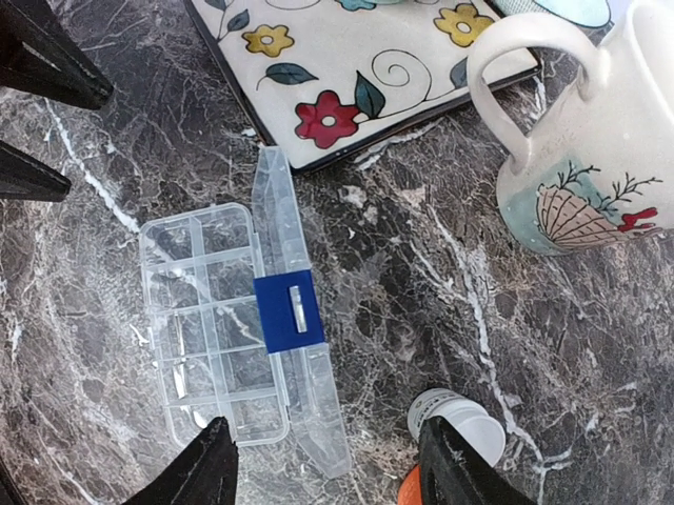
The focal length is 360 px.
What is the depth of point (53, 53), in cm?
9.5
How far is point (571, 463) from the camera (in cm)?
17.6
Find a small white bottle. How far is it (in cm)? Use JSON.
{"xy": [482, 431], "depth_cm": 12.7}
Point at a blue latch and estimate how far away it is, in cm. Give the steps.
Pixel: (286, 295)
Endpoints: (281, 273), (296, 347)
Size in pixels = √((296 - 281)² + (347 - 273)²) = 76 px
True size ≈ 2.4 cm
Distance from the camera = focal length · true size / size in pixels = 360 · 2.4 / 76 = 11.4 cm
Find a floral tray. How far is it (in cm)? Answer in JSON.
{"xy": [331, 76], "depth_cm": 21.0}
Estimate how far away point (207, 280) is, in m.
0.195
